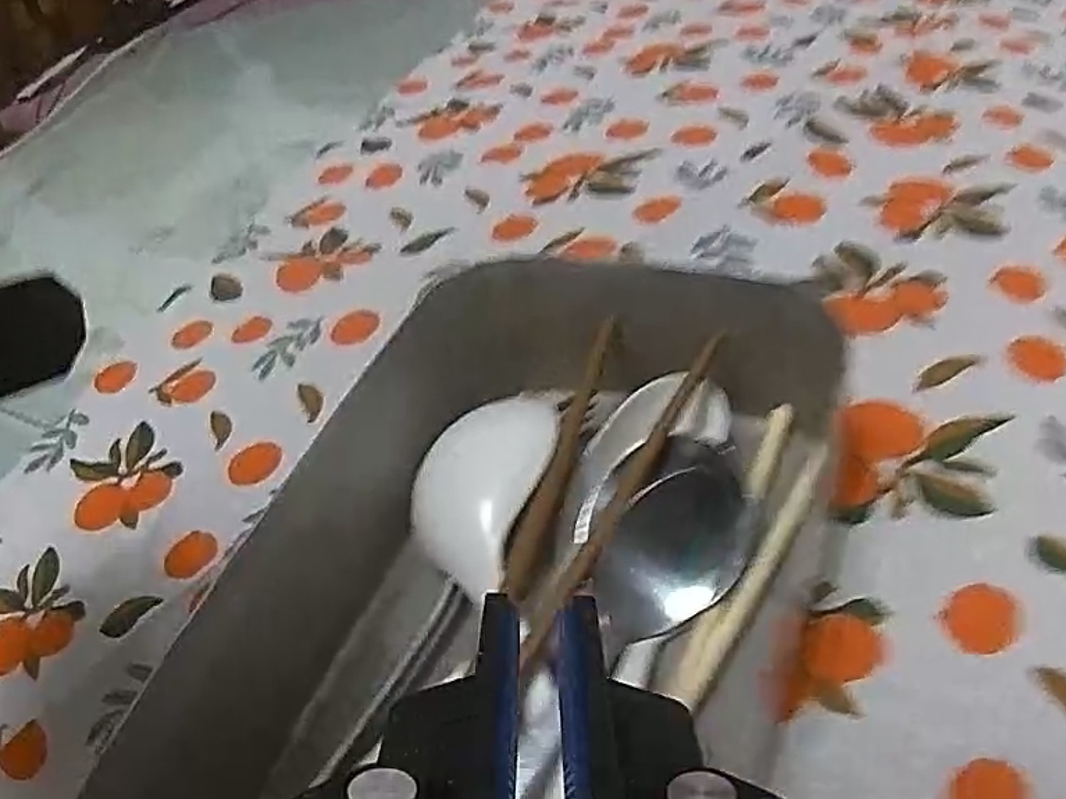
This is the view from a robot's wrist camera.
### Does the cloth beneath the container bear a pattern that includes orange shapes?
Yes, the cloth bears a pattern that includes orange shapes.

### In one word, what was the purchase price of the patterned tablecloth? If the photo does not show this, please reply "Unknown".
Unknown

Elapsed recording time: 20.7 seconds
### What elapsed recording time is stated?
20.7 seconds

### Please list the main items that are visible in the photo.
Spoons, chopsticks, a grey tray, a patterned cloth and gripper jaws

### Length of the white ceramic spoon located at (481, 471) (longest side)?
2.0in

